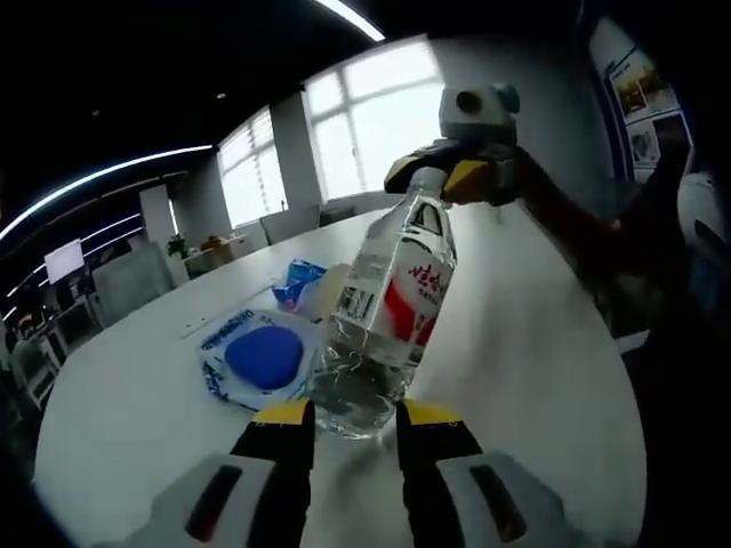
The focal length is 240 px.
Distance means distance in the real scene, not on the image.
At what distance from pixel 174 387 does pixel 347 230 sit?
0.992 m

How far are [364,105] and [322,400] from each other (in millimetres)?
2966

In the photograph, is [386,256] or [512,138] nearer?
[386,256]

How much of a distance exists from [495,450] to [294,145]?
3.561 metres

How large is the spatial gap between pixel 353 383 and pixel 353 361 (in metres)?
0.011

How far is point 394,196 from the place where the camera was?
2.442 metres

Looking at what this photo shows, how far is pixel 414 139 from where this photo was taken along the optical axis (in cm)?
209.0

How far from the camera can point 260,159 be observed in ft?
10.804

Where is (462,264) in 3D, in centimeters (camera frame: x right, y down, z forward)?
(18.3, -4.6, 41.5)

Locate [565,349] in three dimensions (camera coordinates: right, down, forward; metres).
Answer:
(0.188, 0.056, 0.159)

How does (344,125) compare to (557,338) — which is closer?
(557,338)

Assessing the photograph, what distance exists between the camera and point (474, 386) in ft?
0.529

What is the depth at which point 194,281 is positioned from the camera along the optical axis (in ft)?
2.548

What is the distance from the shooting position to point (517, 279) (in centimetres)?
31.1

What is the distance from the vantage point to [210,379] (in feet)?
0.682

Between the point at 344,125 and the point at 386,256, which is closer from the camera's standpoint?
the point at 386,256

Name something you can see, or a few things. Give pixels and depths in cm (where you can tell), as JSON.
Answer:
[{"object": "blue pouch", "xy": [262, 360], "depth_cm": 22.1}, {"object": "table", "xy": [126, 401]}]

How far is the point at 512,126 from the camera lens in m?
0.162
